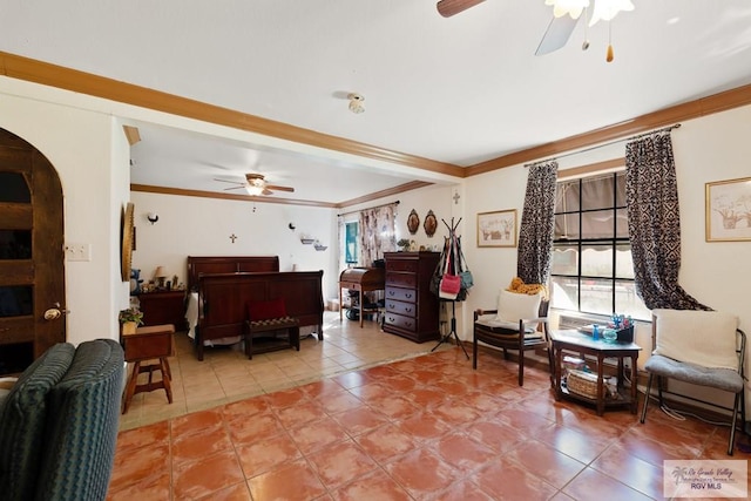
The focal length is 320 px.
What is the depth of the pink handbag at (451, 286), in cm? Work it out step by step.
Endpoints: (449, 273), (449, 299)
Physical size: about 33.8 cm
Apparent size = 299 - 273 = 26 px
Distance = focal length * physical size / apparent size = 320 * 33.8 / 26 = 416.0 cm
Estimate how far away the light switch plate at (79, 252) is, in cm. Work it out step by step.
Endpoints: (64, 252), (90, 252)
Physical size: about 18.1 cm
Apparent size = 90 - 64 = 26 px
Distance = focal length * physical size / apparent size = 320 * 18.1 / 26 = 222.8 cm
